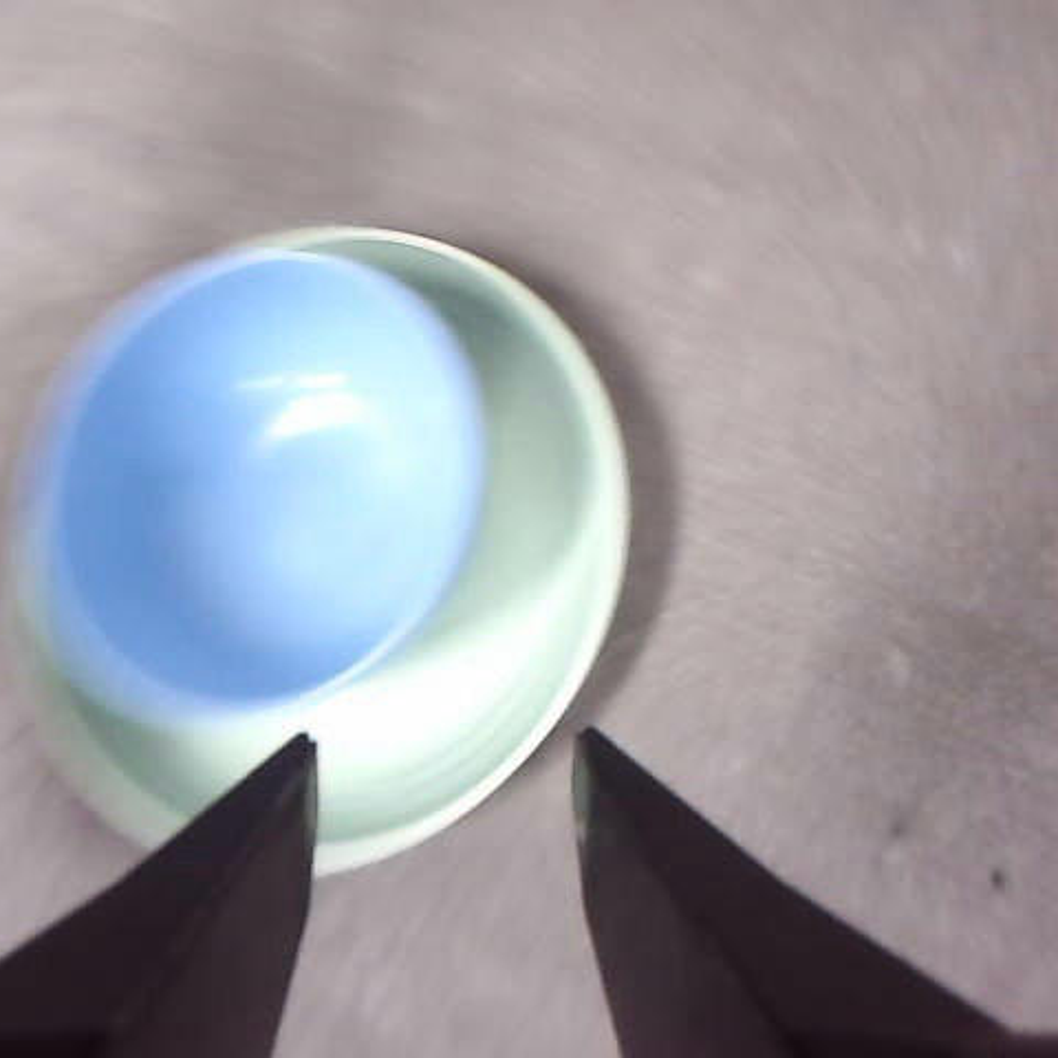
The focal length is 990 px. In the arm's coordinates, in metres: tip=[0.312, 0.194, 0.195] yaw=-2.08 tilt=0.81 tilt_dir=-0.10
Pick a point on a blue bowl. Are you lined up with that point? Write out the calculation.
Blue bowl: pixel (258, 472)
Spot straight below the gripper: (674, 837)
Gap right in the image ≈ -0.120 m
Gap up in the image ≈ 0.113 m
Image right, in the arm's axes = (cos(yaw), sin(yaw)) = (cos(-2.08), sin(-2.08)) = (-0.487, -0.873)
Image up, in the arm's axes = (-sin(yaw), cos(yaw)) = (0.873, -0.487)
Move = gap right · image right + gap up · image up = -0.120 · (-0.487, -0.873) + 0.113 · (0.873, -0.487) = (0.157, 0.050) m
Target = tip + move = (0.312, 0.194) + (0.157, 0.050) = (0.469, 0.244) m
Length of the move = √(0.157² + 0.050²) = 0.165 m
Lined up (within 0.02 m)? 0.165 ≥ 0.02, so no
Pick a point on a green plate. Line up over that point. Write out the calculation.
Green plate: pixel (554, 497)
Spot straight below the gripper: (674, 837)
Gap right in the image ≈ -0.024 m
Gap up in the image ≈ 0.095 m
Image right, in the arm's axes = (cos(yaw), sin(yaw)) = (cos(-2.08), sin(-2.08)) = (-0.487, -0.873)
Image up, in the arm's axes = (-sin(yaw), cos(yaw)) = (0.873, -0.487)
Move = gap right · image right + gap up · image up = -0.024 · (-0.487, -0.873) + 0.095 · (0.873, -0.487) = (0.095, -0.025) m
Target = tip + move = (0.312, 0.194) + (0.095, -0.025) = (0.407, 0.169) m
Length of the move = √(0.095² + (-0.025)²) = 0.098 m
Lined up before the move (within 0.02 m)? 0.098 ≥ 0.02, so no
